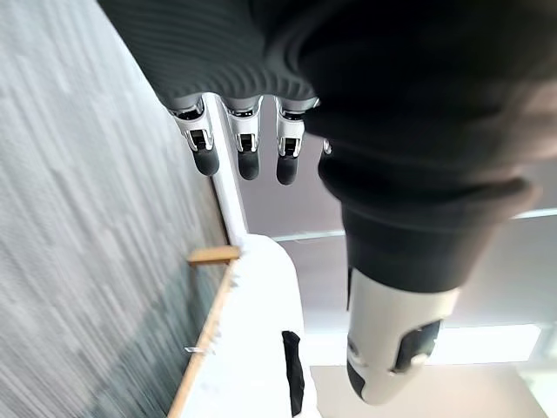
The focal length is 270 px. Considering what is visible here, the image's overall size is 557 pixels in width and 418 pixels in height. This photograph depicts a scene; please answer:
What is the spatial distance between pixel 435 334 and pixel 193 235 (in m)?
1.608

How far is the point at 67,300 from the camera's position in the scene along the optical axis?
0.787 metres

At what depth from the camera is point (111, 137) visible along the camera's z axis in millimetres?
998

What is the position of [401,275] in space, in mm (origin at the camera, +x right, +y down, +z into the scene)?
(29, 13, 68)

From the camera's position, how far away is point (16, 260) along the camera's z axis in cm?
66.0

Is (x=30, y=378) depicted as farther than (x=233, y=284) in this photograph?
No

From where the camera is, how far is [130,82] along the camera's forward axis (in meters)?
1.124

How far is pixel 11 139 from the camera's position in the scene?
663 millimetres

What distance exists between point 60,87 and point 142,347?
3.107 feet

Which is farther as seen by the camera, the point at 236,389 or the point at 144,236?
the point at 144,236

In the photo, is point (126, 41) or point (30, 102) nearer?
point (126, 41)

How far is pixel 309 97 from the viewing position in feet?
0.307

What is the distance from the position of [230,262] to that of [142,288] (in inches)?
15.11

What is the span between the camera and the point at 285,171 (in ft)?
0.518

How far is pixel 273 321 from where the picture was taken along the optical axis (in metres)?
0.973

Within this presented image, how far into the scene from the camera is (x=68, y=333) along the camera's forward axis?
78.2 cm

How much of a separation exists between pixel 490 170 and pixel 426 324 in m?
0.044

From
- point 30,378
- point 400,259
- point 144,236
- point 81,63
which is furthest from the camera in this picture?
point 144,236

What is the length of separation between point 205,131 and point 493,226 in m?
0.143

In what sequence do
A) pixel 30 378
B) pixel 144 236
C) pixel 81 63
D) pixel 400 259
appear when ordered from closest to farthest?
pixel 400 259
pixel 30 378
pixel 81 63
pixel 144 236

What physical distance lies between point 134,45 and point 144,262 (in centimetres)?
121.4

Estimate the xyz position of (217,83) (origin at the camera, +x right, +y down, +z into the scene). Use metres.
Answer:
(-0.021, -0.043, 0.082)

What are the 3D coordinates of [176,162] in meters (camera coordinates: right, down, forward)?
(-0.579, -0.329, 1.440)
